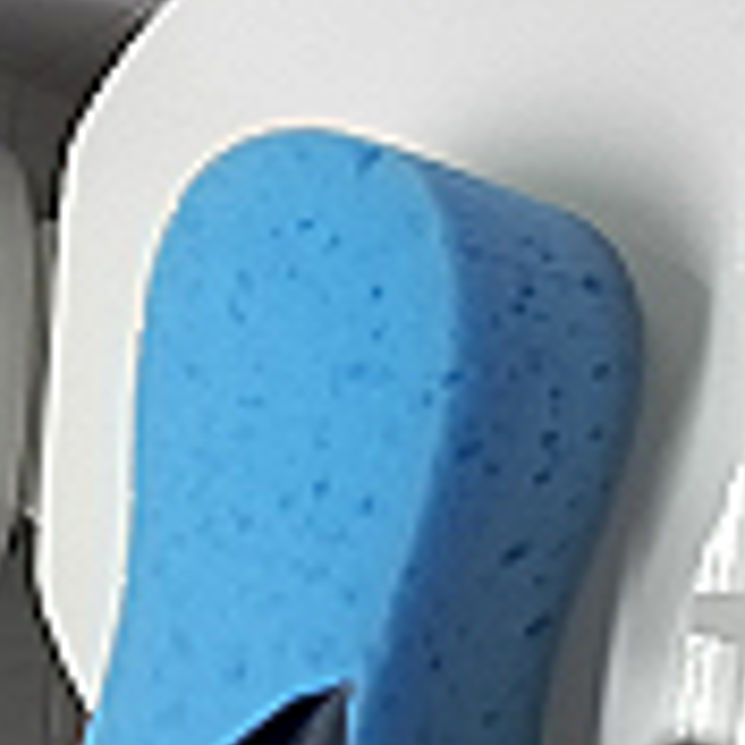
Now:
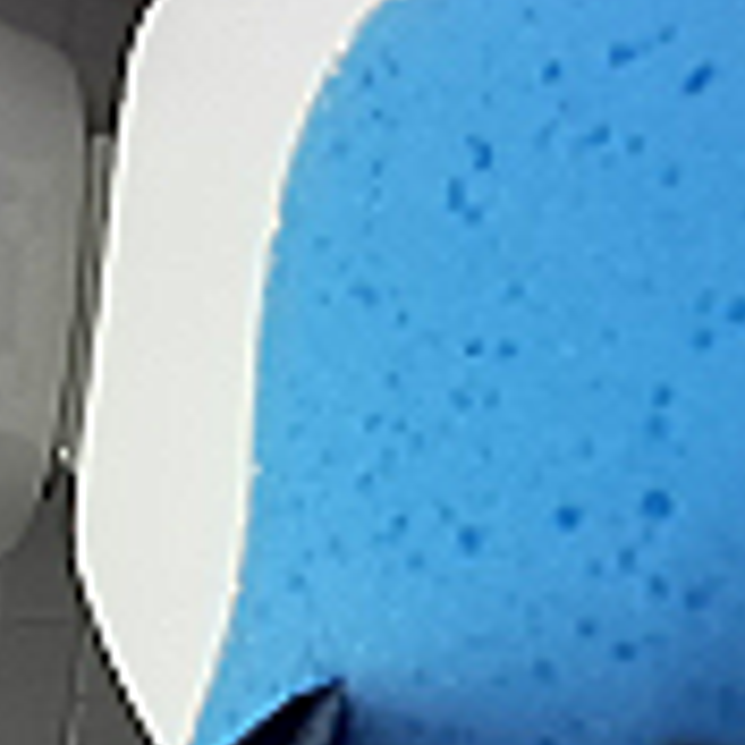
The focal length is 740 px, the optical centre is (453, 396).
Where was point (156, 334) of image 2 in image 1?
[92, 397]
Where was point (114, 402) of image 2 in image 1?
[59, 457]
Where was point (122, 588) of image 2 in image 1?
[74, 617]
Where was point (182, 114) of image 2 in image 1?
[102, 214]
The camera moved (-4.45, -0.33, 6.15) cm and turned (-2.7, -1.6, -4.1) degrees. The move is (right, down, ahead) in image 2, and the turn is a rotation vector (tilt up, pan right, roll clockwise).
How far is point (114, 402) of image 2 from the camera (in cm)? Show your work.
Match in image 1: (59, 457)
Lens distortion: small
With the camera's turn undone = (59, 457) rotated by (2.7, 1.6, 4.1) degrees = (84, 394)
Parallax in x = 84 - 114 = -30 px
Pixels from centre = 84 - 453 = -369 px
Depth = (focal length * move right - pixels from centre * move ahead) / parallax = (740 * (-4.45) - (-369) * 6.15) / (-30) = (-3293 - (-2269.35)) / (-30) = -1023.65 / (-30) = 34.1 cm
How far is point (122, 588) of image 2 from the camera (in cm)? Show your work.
Match in image 1: (74, 617)
Lens distortion: small
With the camera's turn undone = (74, 617) rotated by (2.7, 1.6, 4.1) degrees = (91, 551)
Parallax in y = 551 - 588 = -37 px
Pixels from centre = 551 - 396 = 155 px
Depth = (focal length * move down - pixels from centre * move ahead) / parallax = (740 * (-0.33) - 155 * 6.15) / (-37) = (-244.2 - 953.25) / (-37) = -1197.45 / (-37) = 32.4 cm
